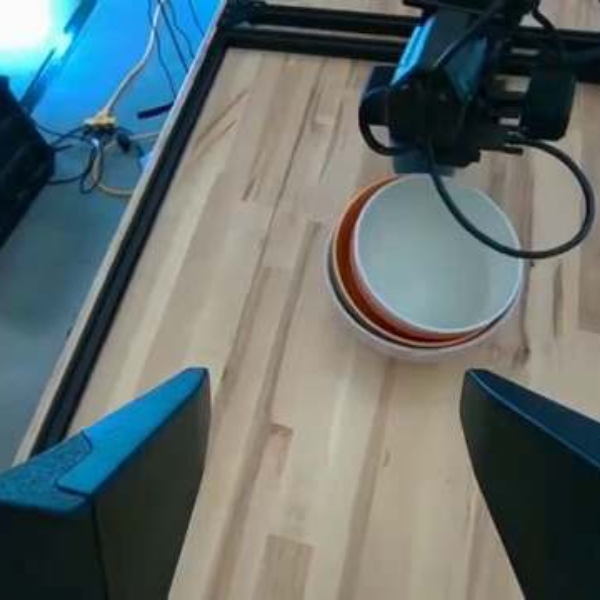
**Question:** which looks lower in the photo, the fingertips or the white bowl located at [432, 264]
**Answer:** the fingertips

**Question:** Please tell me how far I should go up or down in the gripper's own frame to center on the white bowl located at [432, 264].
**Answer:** 8.0 cm down

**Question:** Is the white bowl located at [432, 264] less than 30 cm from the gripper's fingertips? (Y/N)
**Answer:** N

